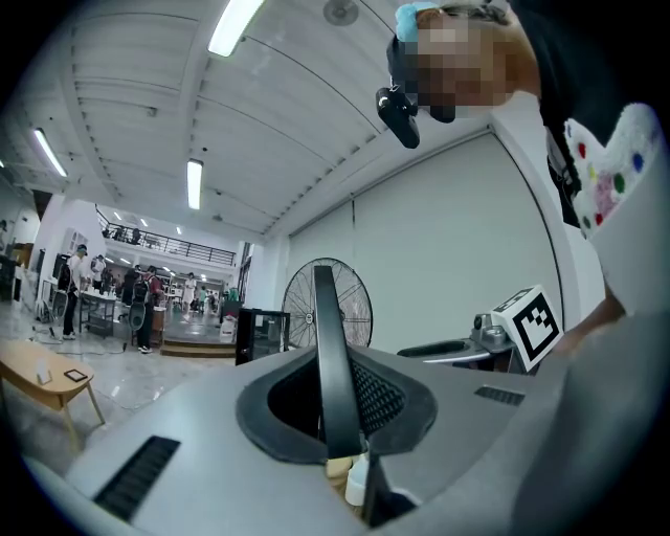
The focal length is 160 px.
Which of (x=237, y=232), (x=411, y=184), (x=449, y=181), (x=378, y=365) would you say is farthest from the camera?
(x=237, y=232)

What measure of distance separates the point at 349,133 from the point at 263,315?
2.084 m

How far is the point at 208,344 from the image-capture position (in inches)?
94.53

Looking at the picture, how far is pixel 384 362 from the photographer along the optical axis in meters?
0.077

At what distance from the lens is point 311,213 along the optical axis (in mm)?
2386

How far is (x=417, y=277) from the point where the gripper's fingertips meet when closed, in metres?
1.308

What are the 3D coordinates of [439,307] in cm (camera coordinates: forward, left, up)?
(104.6, -79.9, -29.9)

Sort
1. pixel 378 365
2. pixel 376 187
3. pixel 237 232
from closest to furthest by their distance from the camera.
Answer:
pixel 378 365 → pixel 376 187 → pixel 237 232

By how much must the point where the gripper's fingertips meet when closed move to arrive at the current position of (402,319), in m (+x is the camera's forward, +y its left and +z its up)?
(1.130, -0.578, -0.389)

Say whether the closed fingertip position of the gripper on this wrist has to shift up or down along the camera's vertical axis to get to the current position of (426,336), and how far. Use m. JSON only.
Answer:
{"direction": "down", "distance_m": 0.482}

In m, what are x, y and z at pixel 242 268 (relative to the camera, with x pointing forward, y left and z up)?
(4.952, 3.092, -0.027)

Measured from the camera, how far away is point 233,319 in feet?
10.197

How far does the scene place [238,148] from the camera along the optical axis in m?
1.494

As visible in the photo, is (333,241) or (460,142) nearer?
(460,142)

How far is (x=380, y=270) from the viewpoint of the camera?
4.923ft

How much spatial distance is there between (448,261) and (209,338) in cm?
418.6

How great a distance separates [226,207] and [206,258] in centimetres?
288.7

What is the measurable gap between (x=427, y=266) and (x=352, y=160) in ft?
4.790

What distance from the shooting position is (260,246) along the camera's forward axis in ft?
13.023

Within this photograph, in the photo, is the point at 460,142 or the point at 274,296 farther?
the point at 274,296

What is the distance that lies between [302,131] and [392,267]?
1.714 m

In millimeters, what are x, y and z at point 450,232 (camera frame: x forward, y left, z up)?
(1061, -922, 274)

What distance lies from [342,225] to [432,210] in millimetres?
1114

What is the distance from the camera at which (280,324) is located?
1497mm

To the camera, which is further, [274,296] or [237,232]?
[237,232]

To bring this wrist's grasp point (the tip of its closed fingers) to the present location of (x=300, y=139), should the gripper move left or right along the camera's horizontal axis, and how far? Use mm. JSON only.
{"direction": "left", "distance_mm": 372}

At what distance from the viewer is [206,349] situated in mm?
2346
